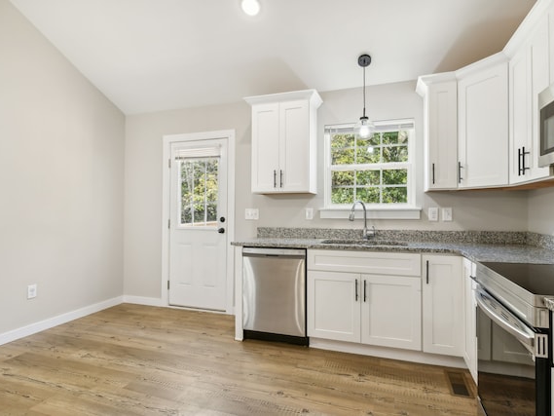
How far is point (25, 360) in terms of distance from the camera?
257 cm

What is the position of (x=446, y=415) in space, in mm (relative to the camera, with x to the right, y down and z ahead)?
(1000, 1223, 1821)

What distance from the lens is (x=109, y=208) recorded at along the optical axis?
159 inches

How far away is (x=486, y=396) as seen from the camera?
1548 mm

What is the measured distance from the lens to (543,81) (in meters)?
1.79

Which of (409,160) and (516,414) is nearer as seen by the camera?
(516,414)

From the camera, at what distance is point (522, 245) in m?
2.63

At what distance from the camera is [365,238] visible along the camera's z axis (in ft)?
10.1

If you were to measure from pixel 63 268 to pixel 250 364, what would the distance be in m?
2.41

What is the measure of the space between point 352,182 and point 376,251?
1.01 meters

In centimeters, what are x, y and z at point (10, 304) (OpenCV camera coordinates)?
(-247, 89, 296)

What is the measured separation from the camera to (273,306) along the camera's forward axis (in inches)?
112

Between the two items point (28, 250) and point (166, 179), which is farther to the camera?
point (166, 179)

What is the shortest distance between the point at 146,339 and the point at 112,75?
2939 mm

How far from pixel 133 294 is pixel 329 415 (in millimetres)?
3197

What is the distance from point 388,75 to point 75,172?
11.6ft

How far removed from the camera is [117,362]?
8.29 ft

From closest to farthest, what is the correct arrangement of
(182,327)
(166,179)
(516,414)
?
(516,414)
(182,327)
(166,179)

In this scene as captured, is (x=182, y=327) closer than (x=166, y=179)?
Yes

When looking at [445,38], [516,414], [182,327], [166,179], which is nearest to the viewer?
[516,414]

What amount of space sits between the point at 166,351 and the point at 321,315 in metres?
1.39

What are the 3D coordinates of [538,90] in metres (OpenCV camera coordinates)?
(1.58, -0.71, 1.84)

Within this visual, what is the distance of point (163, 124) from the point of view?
4079 mm
